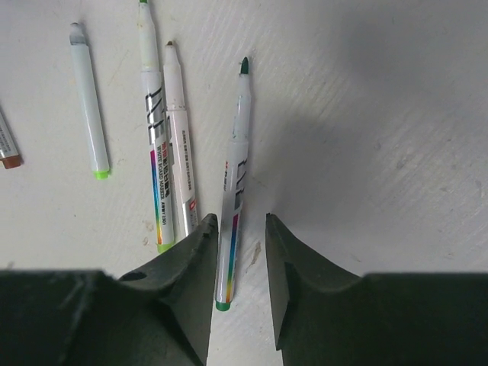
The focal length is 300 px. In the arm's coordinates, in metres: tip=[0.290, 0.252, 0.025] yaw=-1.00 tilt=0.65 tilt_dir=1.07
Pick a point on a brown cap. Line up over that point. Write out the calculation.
Brown cap: pixel (12, 162)
Where the gripper would land: (246, 214)
Error right in the image ≈ -0.165 m
Error up in the image ≈ 0.015 m
Image right, in the arm's axes = (cos(yaw), sin(yaw)) = (cos(-1.00), sin(-1.00)) = (0.540, -0.841)
Image up, in the arm's axes = (-sin(yaw), cos(yaw)) = (0.841, 0.540)
Move = error right × image right + error up × image up = -0.165 × (0.540, -0.841) + 0.015 × (0.841, 0.540) = (-0.076, 0.147) m
Goal = tip + move = (0.290, 0.252) + (-0.076, 0.147) = (0.214, 0.399) m
Length of the move = √((-0.076)² + 0.147²) = 0.165 m
Already lined up (within 0.02 m)? 0.165 ≥ 0.02, so no
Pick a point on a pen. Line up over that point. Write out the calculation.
Pen: pixel (236, 162)
Where the gripper would land: (246, 214)
Error right in the image ≈ -0.003 m
Error up in the image ≈ 0.029 m
Image right, in the arm's axes = (cos(yaw), sin(yaw)) = (cos(-1.00), sin(-1.00)) = (0.540, -0.841)
Image up, in the arm's axes = (-sin(yaw), cos(yaw)) = (0.841, 0.540)
Move = error right × image right + error up × image up = -0.003 × (0.540, -0.841) + 0.029 × (0.841, 0.540) = (0.023, 0.018) m
Goal = tip + move = (0.290, 0.252) + (0.023, 0.018) = (0.313, 0.270) m
Length of the move = √(0.023² + 0.018²) = 0.029 m
Already lined up (within 0.02 m)? 0.029 ≥ 0.02, so no
